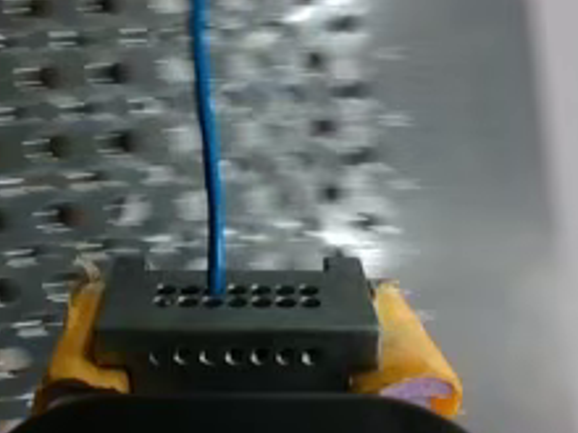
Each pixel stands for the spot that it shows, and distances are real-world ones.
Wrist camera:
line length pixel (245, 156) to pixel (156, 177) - 27 millimeters
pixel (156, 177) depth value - 225 millimeters
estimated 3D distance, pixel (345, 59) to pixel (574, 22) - 76 millimeters
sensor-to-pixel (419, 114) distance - 244 millimeters
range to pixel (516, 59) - 251 millimeters
